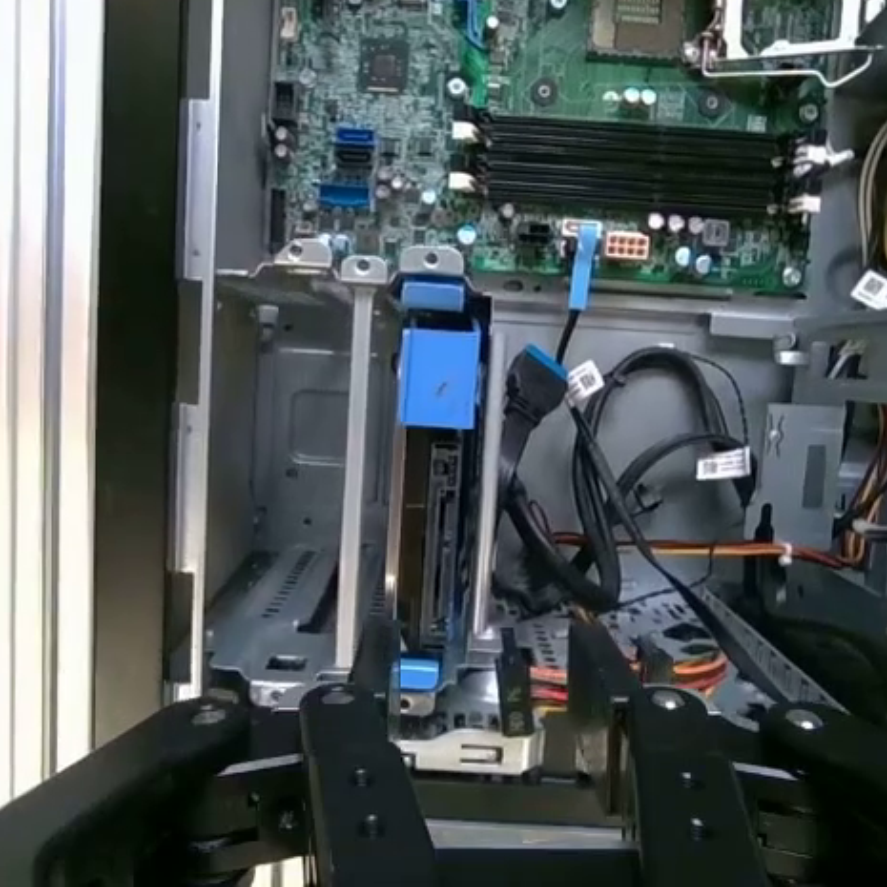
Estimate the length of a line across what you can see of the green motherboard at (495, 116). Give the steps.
True size ~ 22.8 cm
Endpoints: (271, 102), (800, 137)
Size in pixels = sqrt((800 - 271)**2 + (137 - 102)**2) = 530 px
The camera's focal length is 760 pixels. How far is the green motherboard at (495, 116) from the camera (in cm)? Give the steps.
Distance from the camera = focal length * true size / size in pixels = 760 * 22.8 / 530 = 32.7 cm
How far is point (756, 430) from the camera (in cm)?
35.8
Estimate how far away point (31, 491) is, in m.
0.368
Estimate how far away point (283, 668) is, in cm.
22.9
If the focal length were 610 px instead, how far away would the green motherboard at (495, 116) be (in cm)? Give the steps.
Distance from the camera = focal length * true size / size in pixels = 610 * 22.8 / 530 = 26.2 cm
